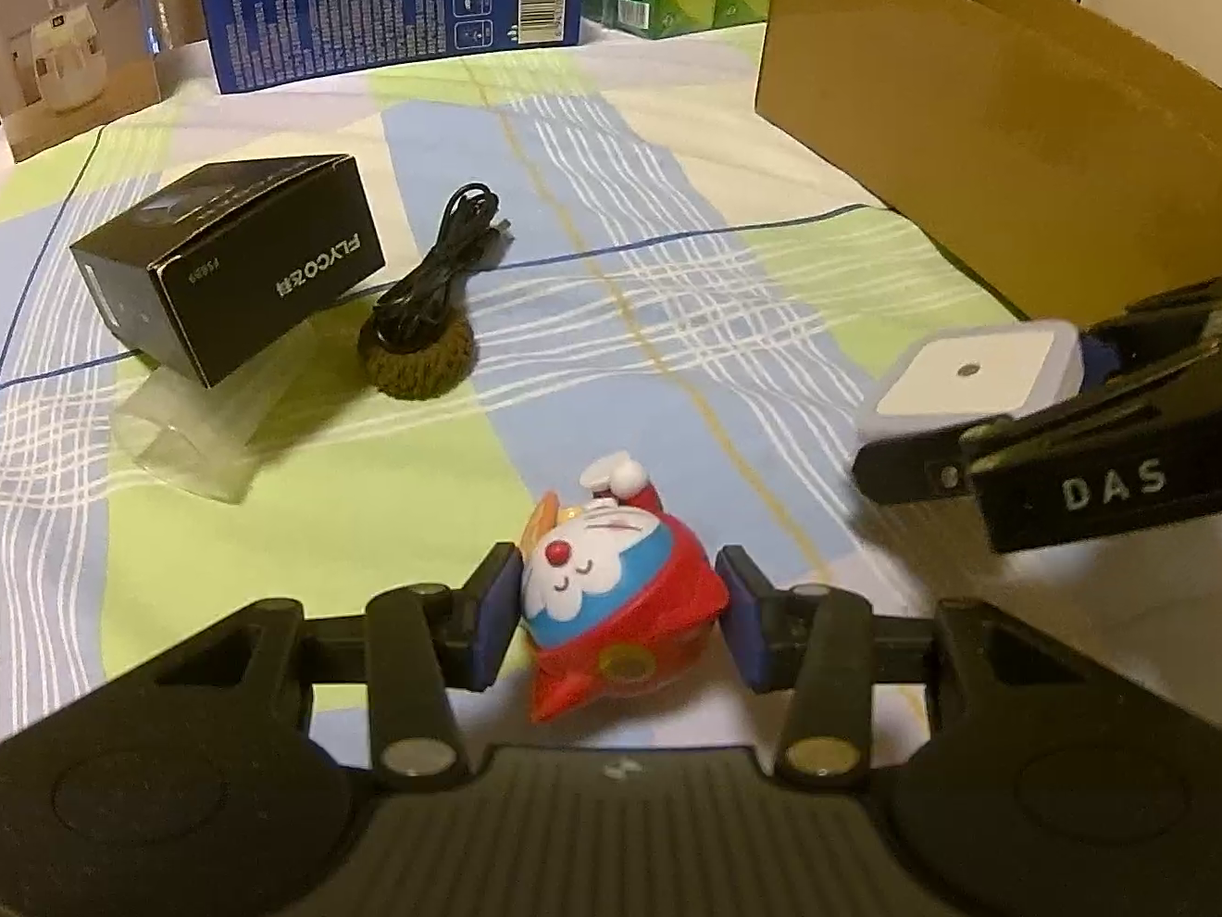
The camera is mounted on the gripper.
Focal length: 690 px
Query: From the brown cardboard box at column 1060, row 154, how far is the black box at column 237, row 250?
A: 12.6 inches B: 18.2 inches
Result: A
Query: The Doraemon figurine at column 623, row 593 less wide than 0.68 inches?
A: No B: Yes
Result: A
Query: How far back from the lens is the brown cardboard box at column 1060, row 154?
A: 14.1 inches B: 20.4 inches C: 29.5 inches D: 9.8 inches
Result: D
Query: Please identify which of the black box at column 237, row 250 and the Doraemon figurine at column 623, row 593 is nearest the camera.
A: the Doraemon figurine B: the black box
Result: A
